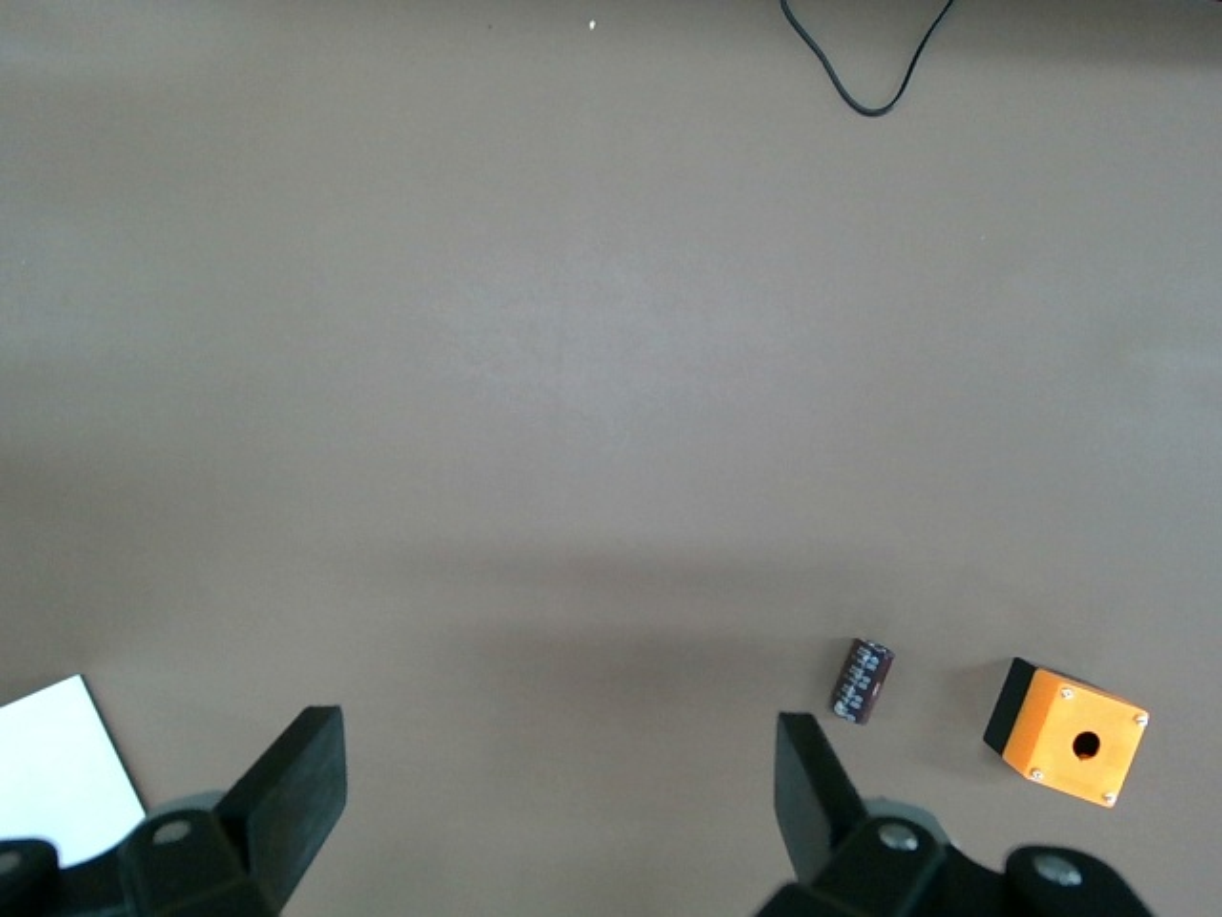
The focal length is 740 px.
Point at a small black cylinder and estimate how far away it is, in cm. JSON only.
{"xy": [863, 681], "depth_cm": 57.9}
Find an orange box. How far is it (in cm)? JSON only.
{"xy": [1070, 734], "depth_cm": 54.4}
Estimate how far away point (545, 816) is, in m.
0.61
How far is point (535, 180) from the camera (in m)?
0.58
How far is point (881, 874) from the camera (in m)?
0.10
